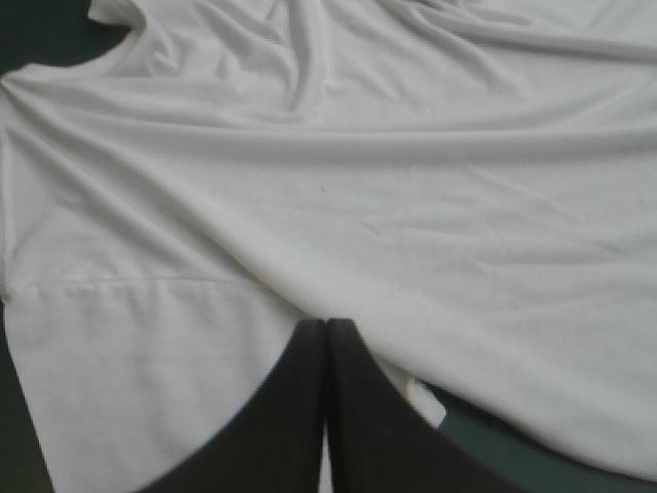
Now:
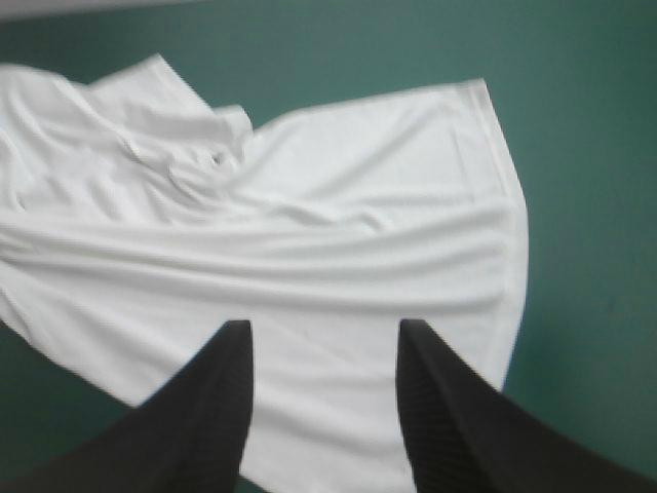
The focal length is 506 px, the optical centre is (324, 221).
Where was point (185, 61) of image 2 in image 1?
out of view
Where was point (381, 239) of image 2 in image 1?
[615, 55]
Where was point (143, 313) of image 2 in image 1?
[317, 62]
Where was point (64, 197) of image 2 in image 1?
out of view
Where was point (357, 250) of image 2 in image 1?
[581, 61]
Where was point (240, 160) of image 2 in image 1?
out of view
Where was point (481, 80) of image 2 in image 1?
out of view
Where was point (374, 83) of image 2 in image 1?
out of view
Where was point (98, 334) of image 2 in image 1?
[268, 69]
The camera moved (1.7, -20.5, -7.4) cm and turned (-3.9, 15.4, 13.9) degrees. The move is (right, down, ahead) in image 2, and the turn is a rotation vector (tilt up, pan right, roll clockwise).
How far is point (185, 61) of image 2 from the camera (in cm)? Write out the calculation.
In image 1: out of view, so can't triangulate
Estimated depth ≈ 57.6 cm
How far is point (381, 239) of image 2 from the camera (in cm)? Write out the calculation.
In image 1: (615, 55)
Lens distortion: small
Without the rotation = (615, 55) rotated by (3.9, -15.4, -13.9) degrees = (414, -11)
Parallax in y = -11 − 239 = -250 px
Pixels from centre = -11 − 221 = -232 px
Depth = (focal length × move down − pixels from centre × move ahead) / parallax = (506 × (-20.5) − (-232) × (-7.4)) / (-250) = (-10373 − 1716.8) / (-250) = -12089.8 / (-250) = 48.4 cm
